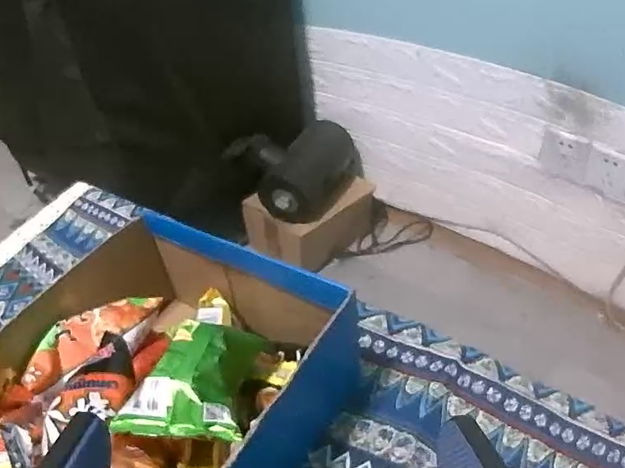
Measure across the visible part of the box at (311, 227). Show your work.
Actual size: about 27.1 cm
Edge pixels: (248, 238), (373, 217)
Size in pixels = sqrt((373 - 248)^2 + (238 - 217)^2) = 127 px
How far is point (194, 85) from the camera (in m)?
0.80
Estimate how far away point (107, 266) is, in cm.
43.6
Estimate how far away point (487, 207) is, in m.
0.91
